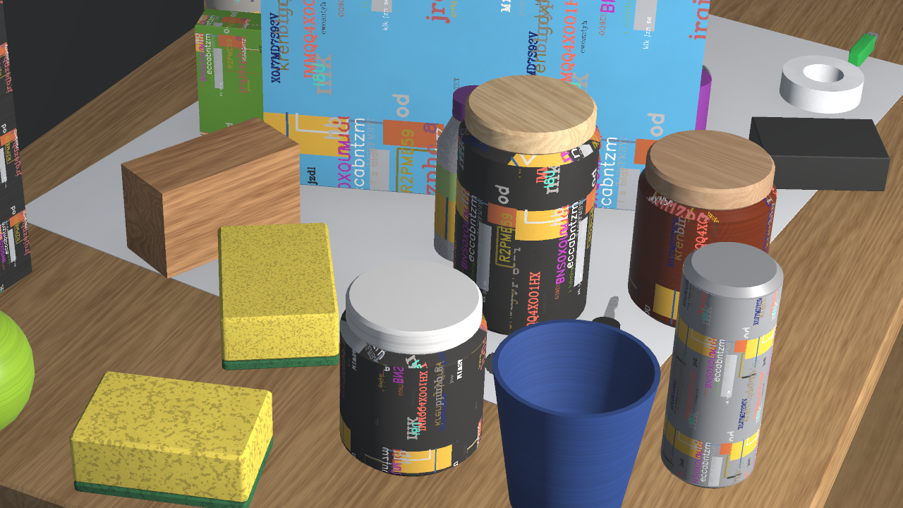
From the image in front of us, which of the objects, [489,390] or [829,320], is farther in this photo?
[829,320]

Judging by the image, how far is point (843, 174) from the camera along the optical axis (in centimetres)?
127.7

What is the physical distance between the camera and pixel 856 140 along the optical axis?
1291 mm

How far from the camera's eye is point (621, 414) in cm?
90.7

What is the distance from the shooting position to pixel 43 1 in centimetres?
159.8

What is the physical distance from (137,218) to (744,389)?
42.7cm

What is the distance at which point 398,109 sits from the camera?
122.6cm

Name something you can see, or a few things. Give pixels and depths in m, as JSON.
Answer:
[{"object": "sponge", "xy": [277, 296], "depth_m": 1.077}]

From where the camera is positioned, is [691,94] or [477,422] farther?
[691,94]

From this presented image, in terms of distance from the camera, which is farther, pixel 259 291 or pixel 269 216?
pixel 269 216

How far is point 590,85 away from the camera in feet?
3.944

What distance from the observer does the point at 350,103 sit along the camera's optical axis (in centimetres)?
122.7

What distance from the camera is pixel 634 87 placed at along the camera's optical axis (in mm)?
1200

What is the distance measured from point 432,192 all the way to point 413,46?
0.369ft

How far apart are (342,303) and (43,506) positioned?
24.9 centimetres

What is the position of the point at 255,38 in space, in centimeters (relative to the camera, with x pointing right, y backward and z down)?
(-14.0, -127.5, -15.4)

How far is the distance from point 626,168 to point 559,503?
0.352 metres

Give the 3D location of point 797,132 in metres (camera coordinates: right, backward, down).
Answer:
(0.252, -1.299, -0.088)
